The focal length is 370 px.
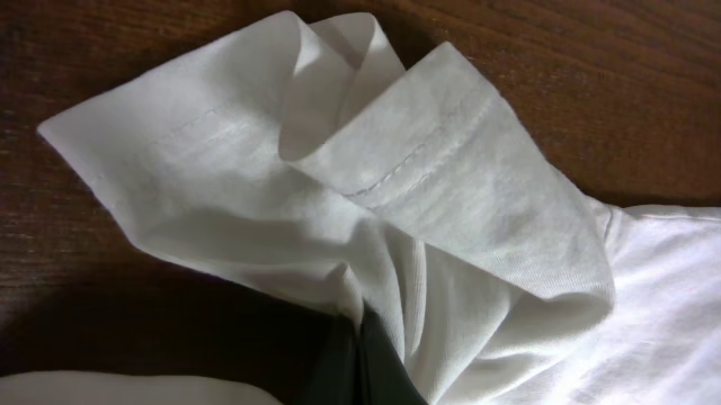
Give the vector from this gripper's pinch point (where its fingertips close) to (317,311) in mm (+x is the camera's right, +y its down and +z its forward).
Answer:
(-12, -2, 13)

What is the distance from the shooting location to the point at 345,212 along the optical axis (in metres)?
0.104

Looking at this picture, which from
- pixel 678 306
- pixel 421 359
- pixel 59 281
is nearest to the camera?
pixel 59 281

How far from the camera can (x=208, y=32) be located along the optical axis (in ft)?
0.298

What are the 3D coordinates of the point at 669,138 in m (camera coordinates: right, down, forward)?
(0.132, -0.028, 0.155)

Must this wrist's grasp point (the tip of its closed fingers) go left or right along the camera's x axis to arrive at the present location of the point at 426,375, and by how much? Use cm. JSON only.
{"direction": "right", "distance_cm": 2.1}

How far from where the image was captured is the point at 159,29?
3.44 inches

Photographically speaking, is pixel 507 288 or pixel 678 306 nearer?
pixel 507 288

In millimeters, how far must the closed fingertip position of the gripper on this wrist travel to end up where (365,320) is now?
10

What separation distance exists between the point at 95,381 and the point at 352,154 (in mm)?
87

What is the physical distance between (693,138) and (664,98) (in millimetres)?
28

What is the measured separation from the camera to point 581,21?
5.11 inches

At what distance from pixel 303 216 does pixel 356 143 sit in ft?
0.081

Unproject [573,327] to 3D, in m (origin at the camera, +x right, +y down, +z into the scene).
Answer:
(0.076, 0.045, 0.130)

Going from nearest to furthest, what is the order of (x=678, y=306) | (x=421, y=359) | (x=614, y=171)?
(x=421, y=359) → (x=614, y=171) → (x=678, y=306)

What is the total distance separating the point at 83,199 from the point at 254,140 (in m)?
0.043

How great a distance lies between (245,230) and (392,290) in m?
0.046

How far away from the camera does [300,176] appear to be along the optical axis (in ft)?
0.323

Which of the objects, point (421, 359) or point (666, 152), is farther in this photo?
point (666, 152)

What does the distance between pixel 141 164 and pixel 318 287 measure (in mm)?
55

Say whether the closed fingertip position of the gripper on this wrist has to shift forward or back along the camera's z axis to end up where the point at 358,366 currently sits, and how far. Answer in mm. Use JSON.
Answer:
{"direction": "back", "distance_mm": 21}

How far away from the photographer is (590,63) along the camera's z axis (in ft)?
0.439

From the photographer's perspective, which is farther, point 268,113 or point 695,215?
point 695,215

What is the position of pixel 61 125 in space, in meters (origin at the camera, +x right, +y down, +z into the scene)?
(-0.069, -0.018, 0.083)

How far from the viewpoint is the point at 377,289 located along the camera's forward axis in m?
0.106

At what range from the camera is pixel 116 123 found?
0.282ft

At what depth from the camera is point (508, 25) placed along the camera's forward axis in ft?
0.393
